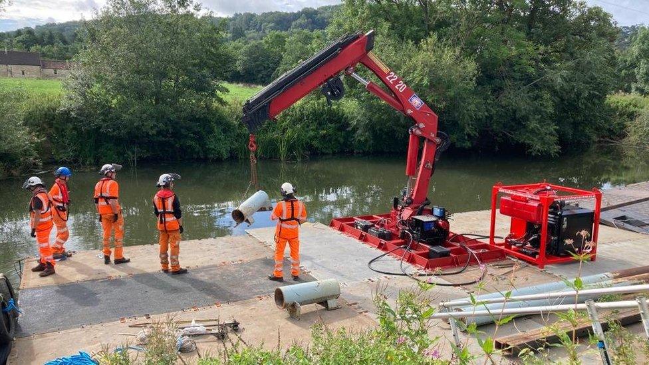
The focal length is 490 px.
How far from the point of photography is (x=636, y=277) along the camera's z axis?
7.45 m

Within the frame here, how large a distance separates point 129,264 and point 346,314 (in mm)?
4226

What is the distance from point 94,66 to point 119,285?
18.7 m

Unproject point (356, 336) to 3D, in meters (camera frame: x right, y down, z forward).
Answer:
(0.36, 1.70, 5.42)

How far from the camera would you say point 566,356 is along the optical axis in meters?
5.65

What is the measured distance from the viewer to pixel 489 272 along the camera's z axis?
8.48m

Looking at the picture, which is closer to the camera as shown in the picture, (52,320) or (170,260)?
(52,320)

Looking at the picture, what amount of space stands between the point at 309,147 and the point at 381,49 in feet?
23.6

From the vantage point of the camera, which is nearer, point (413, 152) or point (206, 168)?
point (413, 152)

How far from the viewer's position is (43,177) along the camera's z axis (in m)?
20.9

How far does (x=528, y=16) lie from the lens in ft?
95.8

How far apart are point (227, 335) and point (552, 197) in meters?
5.88

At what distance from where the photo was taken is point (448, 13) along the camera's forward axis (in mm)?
27359

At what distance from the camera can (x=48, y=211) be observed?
26.6 feet

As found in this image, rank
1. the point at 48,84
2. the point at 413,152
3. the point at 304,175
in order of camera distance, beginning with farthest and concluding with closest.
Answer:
the point at 48,84 → the point at 304,175 → the point at 413,152

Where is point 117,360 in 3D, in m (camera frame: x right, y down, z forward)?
(-1.42, 1.22, 3.37)

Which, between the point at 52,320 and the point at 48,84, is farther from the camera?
the point at 48,84

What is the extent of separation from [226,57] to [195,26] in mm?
2762

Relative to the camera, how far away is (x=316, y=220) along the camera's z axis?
14.3 meters

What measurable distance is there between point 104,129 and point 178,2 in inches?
293

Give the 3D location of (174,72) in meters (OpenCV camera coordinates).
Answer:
(-7.47, -5.46, 24.47)

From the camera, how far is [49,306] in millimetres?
6895

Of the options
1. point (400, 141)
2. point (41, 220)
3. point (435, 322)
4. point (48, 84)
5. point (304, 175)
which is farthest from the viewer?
point (48, 84)
